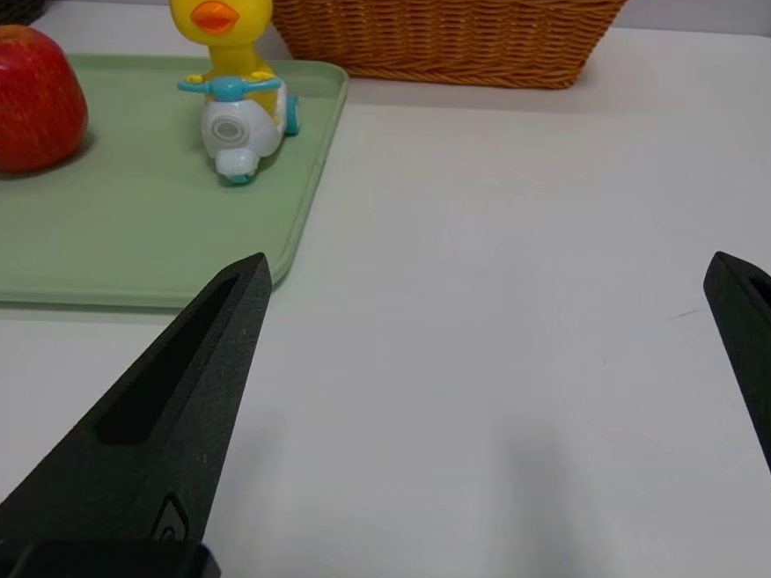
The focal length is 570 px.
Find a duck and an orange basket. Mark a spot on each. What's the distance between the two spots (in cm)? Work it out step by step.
Duck: at (218, 3), depth ≈ 28.0 cm
Orange basket: at (504, 31), depth ≈ 40.6 cm
Gap across the image ≈ 16.2 cm
Depth gap = 40.6 - 28.0 = 12.6 cm
Distance = √(gap across the image² + depth gap²) = √(16.2² + 12.6²) = 20.5 cm
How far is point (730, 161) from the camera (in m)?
0.38
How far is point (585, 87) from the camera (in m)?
0.46
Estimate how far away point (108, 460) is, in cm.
6.9
